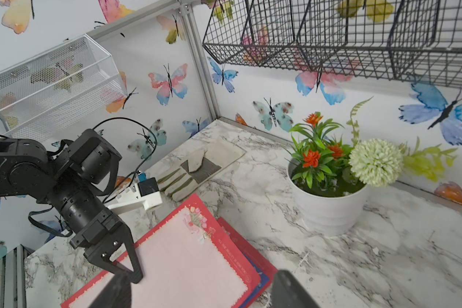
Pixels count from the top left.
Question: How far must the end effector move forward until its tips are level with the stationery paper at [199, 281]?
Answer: 17.5 cm

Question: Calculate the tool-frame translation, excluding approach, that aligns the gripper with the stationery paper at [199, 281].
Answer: 0.4 cm right and 23.5 cm down

